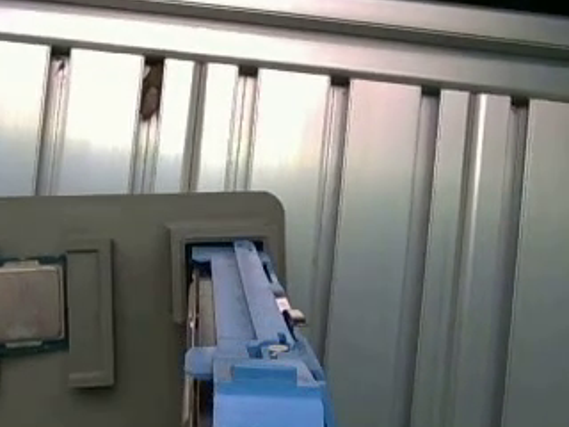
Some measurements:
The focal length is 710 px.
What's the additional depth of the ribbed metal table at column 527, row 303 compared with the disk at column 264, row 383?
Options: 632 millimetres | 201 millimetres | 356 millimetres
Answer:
201 millimetres
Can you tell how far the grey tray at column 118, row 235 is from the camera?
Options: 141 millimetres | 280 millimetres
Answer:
280 millimetres
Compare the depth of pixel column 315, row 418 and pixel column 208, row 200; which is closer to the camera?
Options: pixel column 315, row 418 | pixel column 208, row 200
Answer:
pixel column 315, row 418
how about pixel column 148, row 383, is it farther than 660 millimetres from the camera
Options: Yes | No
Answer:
No
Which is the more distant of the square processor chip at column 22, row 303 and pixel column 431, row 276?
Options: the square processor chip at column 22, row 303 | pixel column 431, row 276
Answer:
pixel column 431, row 276
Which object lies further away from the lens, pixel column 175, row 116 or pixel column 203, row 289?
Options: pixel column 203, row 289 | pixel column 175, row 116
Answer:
pixel column 175, row 116
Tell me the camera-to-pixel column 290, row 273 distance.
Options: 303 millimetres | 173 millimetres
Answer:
303 millimetres
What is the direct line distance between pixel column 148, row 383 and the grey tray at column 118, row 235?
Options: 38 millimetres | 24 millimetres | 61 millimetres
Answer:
61 millimetres
